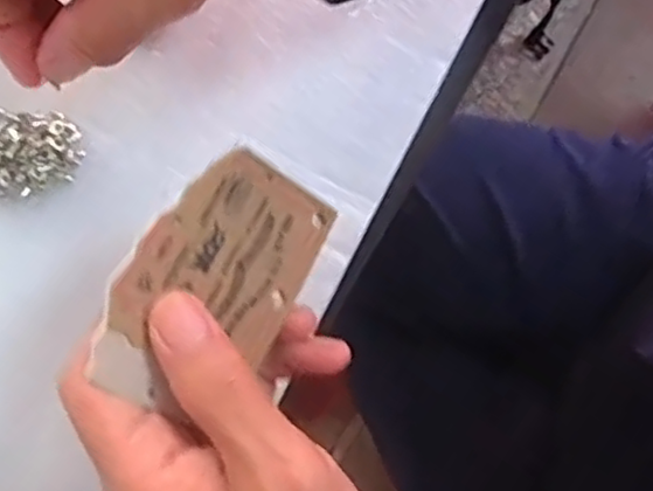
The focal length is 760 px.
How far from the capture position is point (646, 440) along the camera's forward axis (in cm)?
44.6

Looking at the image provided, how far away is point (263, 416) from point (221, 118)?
5.48 inches

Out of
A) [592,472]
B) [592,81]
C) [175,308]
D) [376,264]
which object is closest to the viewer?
[175,308]

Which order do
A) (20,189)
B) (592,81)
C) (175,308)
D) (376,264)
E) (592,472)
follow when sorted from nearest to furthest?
(175,308)
(20,189)
(592,472)
(376,264)
(592,81)

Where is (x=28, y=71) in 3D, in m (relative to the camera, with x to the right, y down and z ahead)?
(-0.104, -0.060, 0.261)

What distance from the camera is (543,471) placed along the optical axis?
0.460 meters

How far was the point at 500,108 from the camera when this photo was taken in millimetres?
1101

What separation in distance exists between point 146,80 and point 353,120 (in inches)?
3.48

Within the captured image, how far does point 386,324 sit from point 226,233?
27.7 centimetres

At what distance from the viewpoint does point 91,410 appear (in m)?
0.216

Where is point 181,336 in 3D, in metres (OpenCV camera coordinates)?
(-0.043, 0.027, 0.223)

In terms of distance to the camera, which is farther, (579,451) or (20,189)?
(579,451)

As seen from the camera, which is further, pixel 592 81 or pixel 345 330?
pixel 592 81

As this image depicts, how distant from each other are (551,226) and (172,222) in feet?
0.986

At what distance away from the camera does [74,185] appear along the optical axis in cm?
30.8

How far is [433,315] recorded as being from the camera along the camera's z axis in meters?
0.495

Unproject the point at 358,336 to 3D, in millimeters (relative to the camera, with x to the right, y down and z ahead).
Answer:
(20, 59, 504)

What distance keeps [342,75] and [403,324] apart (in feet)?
0.742

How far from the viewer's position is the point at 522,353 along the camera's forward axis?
1.563ft

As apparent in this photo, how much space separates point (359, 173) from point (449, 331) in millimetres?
212

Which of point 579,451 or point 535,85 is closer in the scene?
point 579,451

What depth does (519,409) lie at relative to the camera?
47.3cm

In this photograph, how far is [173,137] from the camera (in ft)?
1.023
